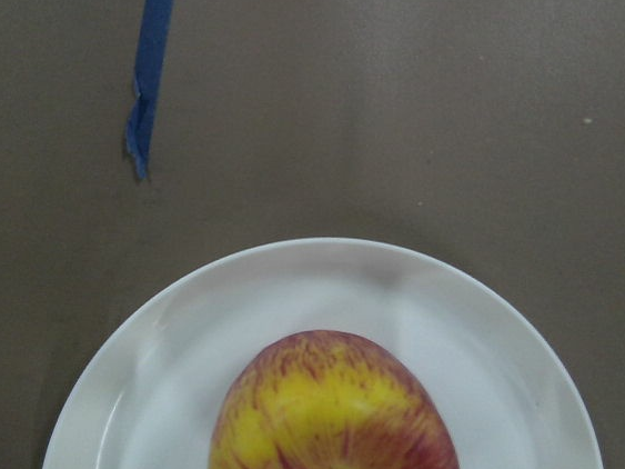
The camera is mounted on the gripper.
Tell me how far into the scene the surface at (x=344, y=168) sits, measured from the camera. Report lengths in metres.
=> 0.186 m.
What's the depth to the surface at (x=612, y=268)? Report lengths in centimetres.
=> 19.3 cm.
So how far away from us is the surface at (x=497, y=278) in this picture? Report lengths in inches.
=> 7.5 in.
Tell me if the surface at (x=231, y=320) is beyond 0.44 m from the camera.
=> No.
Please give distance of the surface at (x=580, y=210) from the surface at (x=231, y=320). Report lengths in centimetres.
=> 13.2 cm.
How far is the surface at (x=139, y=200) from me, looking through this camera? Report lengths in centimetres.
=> 18.2 cm.
